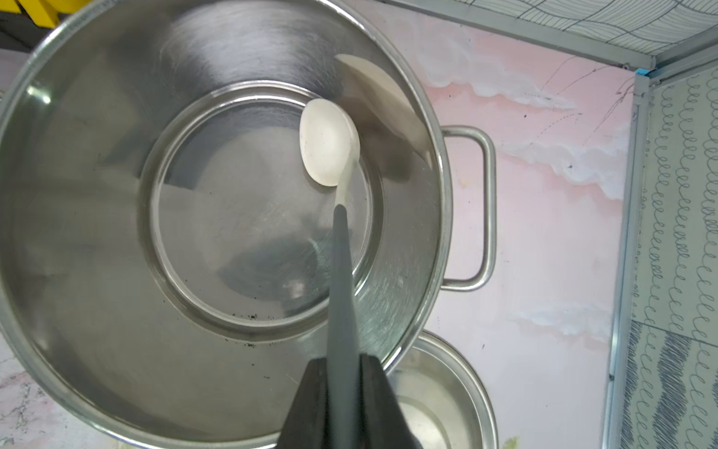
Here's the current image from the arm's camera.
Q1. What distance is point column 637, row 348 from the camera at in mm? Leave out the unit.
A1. 468

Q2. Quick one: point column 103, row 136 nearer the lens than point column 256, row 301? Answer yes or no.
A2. Yes.

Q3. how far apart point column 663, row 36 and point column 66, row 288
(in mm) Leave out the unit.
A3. 686

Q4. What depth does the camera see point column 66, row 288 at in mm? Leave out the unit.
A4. 188

